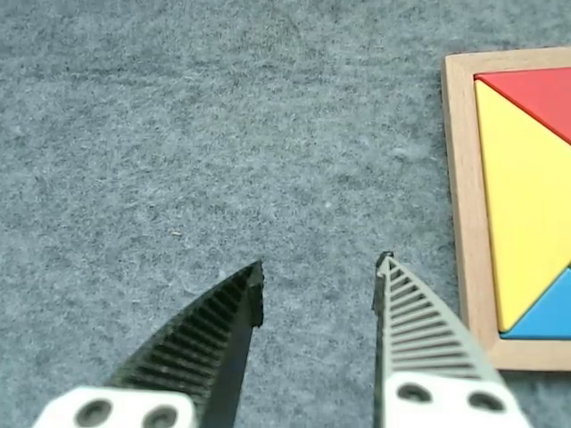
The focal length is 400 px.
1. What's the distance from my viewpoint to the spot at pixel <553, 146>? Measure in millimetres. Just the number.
152
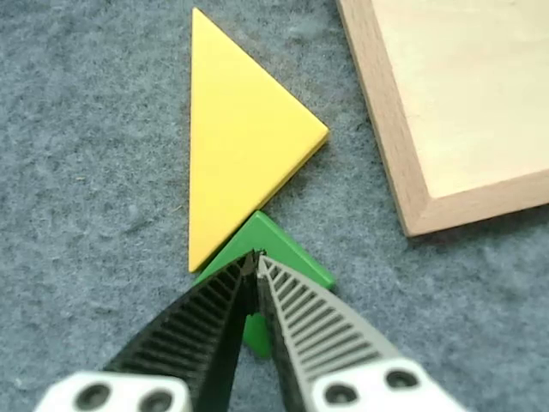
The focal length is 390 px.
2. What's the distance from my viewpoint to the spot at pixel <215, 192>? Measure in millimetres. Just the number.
139
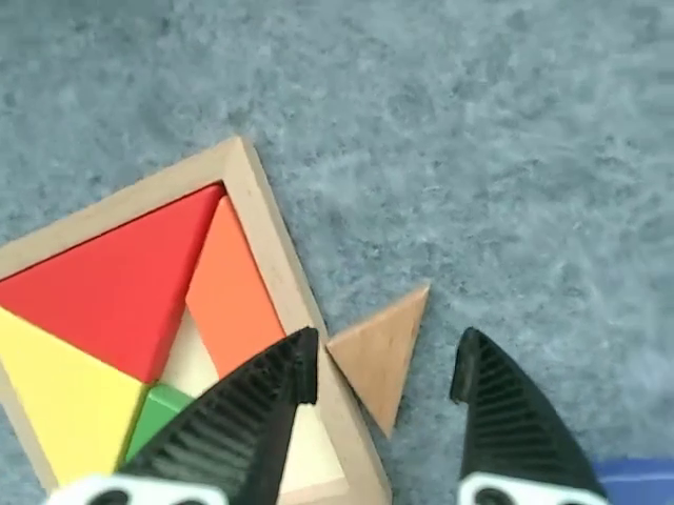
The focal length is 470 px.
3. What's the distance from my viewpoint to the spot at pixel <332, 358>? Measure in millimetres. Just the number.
141
